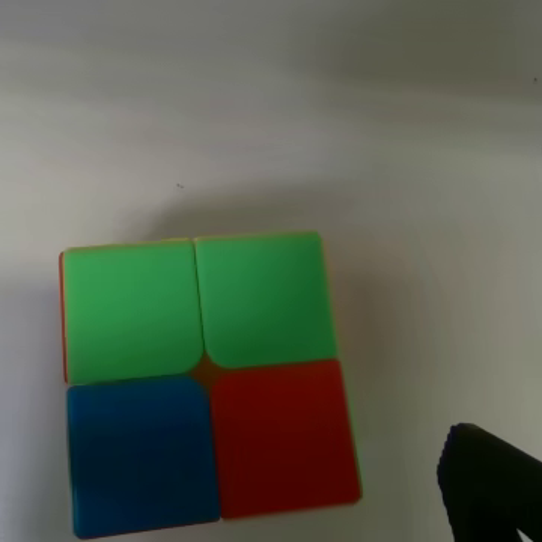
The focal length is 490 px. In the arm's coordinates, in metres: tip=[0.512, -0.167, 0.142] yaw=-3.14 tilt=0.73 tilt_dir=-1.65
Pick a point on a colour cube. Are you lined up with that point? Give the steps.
Colour cube: pixel (208, 375)
Where the gripper would land if lowered straight down: (208, 427)
Error right in the image ≈ -0.001 m
Error up in the image ≈ 0.010 m
Image right, in the arm's axes = (cos(yaw), sin(yaw)) = (cos(-3.14), sin(-3.14)) = (-1.000, -0.002)
Image up, in the arm's axes = (-sin(yaw), cos(yaw)) = (0.002, -1.000)
Move = error right × image right + error up × image up = -0.001 × (-1.000, -0.002) + 0.010 × (0.002, -1.000) = (0.001, -0.010) m
New position = tip + move = (0.512, -0.167) + (0.001, -0.010) = (0.513, -0.177) m
Distance to move = √(0.001² + (-0.010)²) = 0.010 m
Lined up (within 0.02 m)? 0.010 < 0.02, so yes
